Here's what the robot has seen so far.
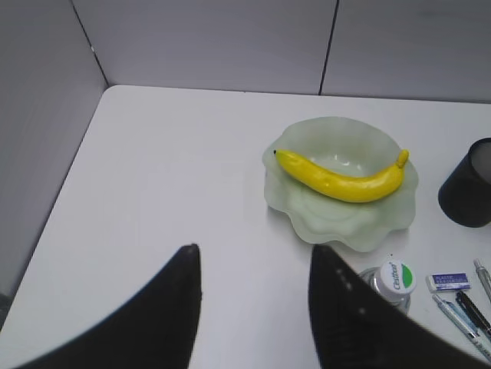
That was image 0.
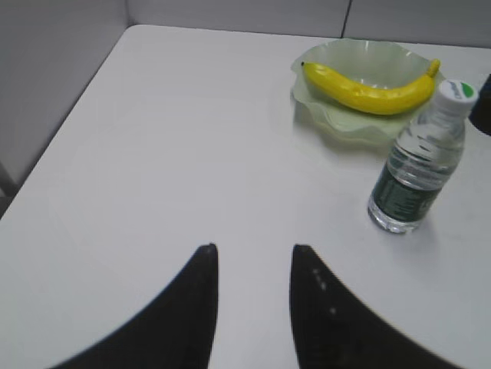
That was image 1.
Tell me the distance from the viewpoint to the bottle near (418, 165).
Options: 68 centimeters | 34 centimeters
34 centimeters
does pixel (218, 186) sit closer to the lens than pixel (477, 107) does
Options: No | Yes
Yes
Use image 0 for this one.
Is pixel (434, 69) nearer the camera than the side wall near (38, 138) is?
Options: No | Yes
No
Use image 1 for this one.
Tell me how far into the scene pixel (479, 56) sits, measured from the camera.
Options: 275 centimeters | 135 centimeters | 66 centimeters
66 centimeters
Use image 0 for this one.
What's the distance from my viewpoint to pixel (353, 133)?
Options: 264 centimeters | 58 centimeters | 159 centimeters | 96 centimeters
58 centimeters
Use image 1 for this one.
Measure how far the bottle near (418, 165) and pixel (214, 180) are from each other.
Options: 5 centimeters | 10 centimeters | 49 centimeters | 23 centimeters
23 centimeters
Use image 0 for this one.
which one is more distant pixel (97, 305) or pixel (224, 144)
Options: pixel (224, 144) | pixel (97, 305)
pixel (224, 144)
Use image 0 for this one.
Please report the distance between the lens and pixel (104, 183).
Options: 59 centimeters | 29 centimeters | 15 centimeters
59 centimeters
